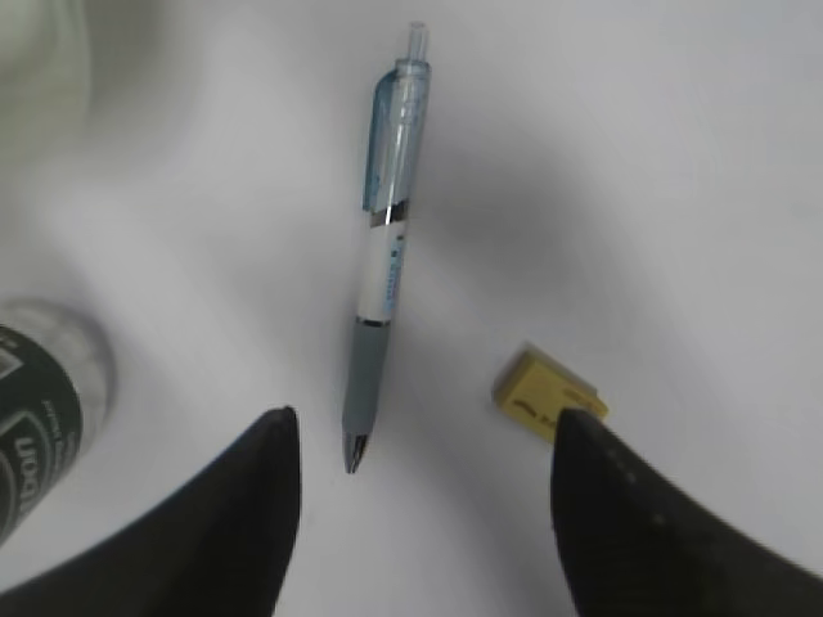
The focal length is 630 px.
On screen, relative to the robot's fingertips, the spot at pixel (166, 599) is lower.
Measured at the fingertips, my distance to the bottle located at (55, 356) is 12.3 centimetres.
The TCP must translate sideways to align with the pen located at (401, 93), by 0.6 centimetres left.
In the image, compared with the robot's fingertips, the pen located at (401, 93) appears higher.
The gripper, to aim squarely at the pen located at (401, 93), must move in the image up.
